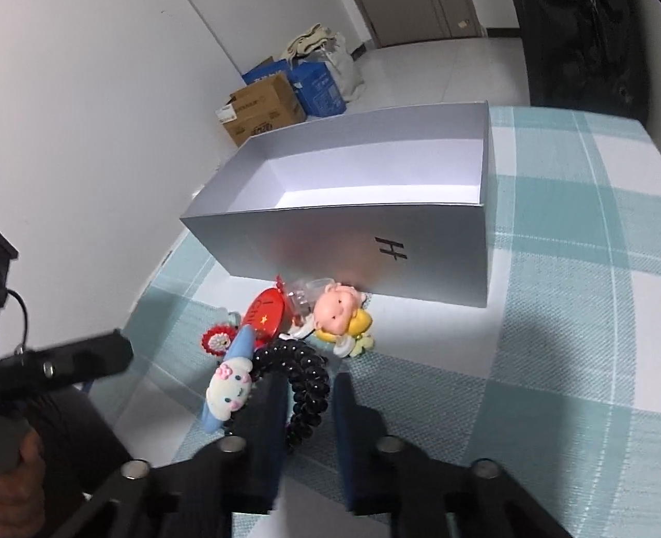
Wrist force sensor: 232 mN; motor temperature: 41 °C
What depth does the camera see the point at (530, 385) at (centimeters)?
=> 11.0
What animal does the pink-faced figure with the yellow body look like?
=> Pig
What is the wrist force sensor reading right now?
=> The wrist force sensor reads 232 mN.
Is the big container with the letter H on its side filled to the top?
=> No, it looks empty from what can be seen.
Quick one: the silver box at pixel (356, 250) nearer the lens than the point at (214, 513)? Return a boolean.
=> False
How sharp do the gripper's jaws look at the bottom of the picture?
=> Dark and rather blurry
Between the point at (530, 385) and the silver box at pixel (356, 250), what's the distance (centimeters)?
=> 10.1
